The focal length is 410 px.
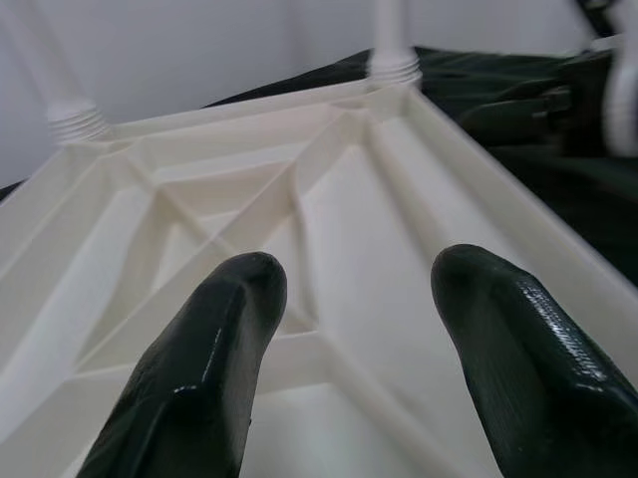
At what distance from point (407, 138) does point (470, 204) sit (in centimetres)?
10.6

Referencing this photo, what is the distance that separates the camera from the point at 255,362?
0.082 metres

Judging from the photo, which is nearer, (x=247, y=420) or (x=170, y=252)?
(x=247, y=420)

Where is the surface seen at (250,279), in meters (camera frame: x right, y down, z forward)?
(-0.014, 0.008, 0.081)

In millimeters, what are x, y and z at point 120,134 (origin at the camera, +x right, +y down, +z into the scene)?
(-196, -103, 382)

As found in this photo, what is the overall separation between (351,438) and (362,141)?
23.7 centimetres

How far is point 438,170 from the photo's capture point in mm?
244

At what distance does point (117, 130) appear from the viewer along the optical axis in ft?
1.255

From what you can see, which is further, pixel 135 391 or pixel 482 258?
pixel 482 258

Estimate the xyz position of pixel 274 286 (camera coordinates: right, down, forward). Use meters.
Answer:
(-0.011, 0.010, 0.092)

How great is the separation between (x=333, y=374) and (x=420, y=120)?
0.736 ft

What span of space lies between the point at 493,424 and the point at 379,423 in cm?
6.6

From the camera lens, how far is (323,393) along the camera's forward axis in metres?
0.143

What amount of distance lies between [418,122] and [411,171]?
83mm

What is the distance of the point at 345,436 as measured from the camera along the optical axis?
5.12 inches

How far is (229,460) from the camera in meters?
0.064

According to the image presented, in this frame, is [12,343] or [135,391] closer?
[135,391]

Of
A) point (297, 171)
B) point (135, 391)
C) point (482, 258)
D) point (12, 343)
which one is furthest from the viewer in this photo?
point (297, 171)

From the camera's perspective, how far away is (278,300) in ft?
0.316

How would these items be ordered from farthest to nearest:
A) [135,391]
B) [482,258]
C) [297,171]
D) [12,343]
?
[297,171] → [12,343] → [482,258] → [135,391]

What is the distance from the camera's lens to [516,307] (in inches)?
2.64

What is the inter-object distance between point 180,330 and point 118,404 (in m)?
0.014

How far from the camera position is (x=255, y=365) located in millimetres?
83
